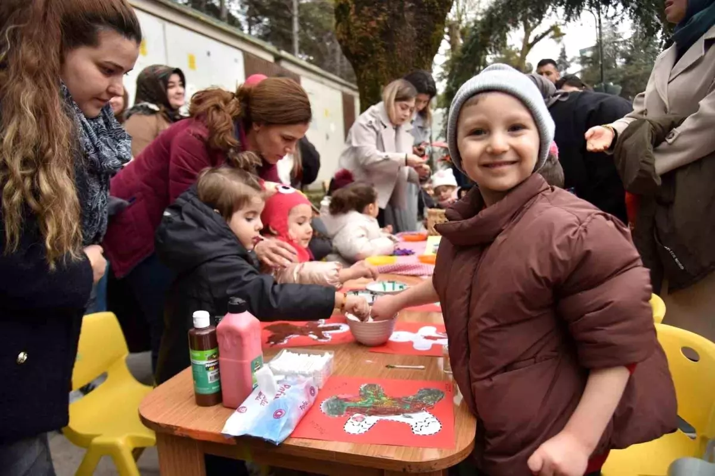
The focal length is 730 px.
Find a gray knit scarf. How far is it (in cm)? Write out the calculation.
Pixel: (96, 164)
Endpoints: (94, 243), (104, 106)
Span in the image = √((104 - 94)² + (243 - 106)²) = 137 px
Real span ≈ 25.7 cm
Distance = focal length × real span / span in the image = 730 × 25.7 / 137 = 136.9 cm
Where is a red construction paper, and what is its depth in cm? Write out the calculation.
Pixel: (382, 412)
Endpoints: (306, 414), (453, 414)
Span in the image = 453 - 306 = 147 px
Real span ≈ 25.6 cm
Distance = focal length × real span / span in the image = 730 × 25.6 / 147 = 127.1 cm
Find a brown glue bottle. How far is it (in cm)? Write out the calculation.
Pixel: (204, 360)
Endpoints: (200, 311), (208, 406)
Span in the image = √((208 - 200)² + (406 - 311)²) = 95 px
Real span ≈ 16.9 cm
Distance = focal length × real span / span in the image = 730 × 16.9 / 95 = 129.9 cm
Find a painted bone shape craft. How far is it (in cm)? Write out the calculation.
Pixel: (385, 410)
Endpoints: (320, 407), (440, 422)
Span in the image = √((440 - 320)² + (422 - 407)²) = 121 px
Real span ≈ 21.4 cm
Distance = focal length × real span / span in the image = 730 × 21.4 / 121 = 129.1 cm
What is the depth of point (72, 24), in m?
1.227
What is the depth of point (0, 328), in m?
1.213
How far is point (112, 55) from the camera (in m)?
1.272
